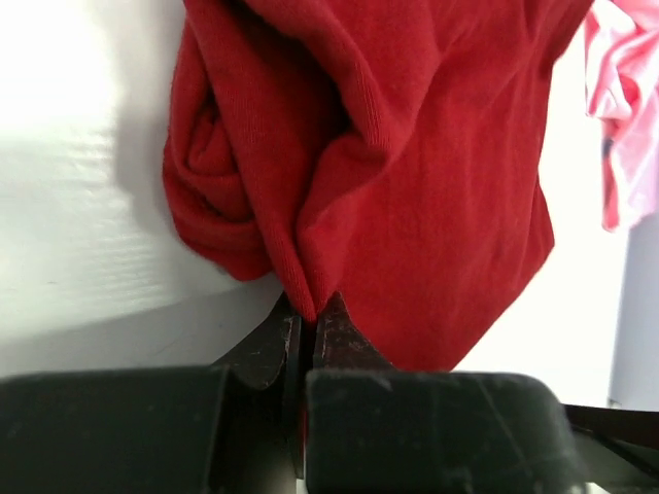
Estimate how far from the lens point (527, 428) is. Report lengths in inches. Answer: 1.2 in
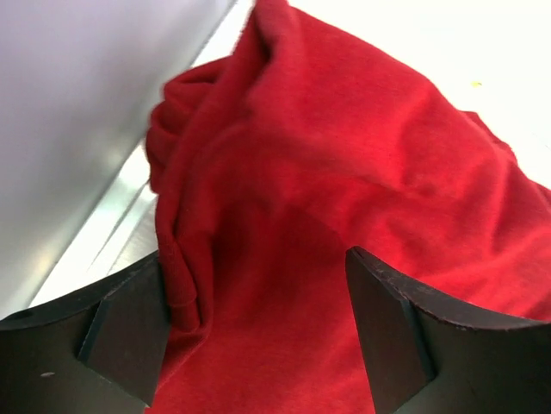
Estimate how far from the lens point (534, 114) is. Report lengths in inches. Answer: 8.4 in
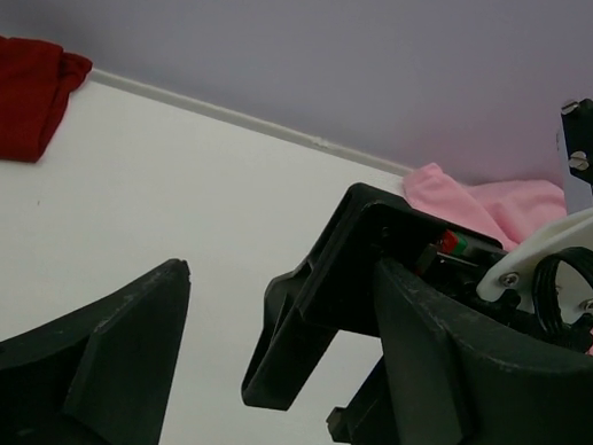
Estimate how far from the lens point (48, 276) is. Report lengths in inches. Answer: 18.5 in
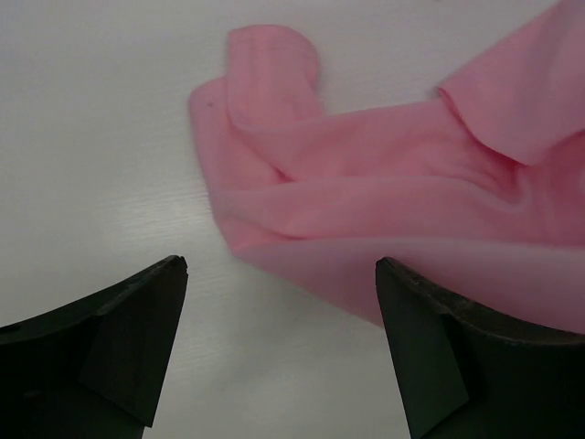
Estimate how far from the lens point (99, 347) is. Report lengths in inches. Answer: 3.4 in
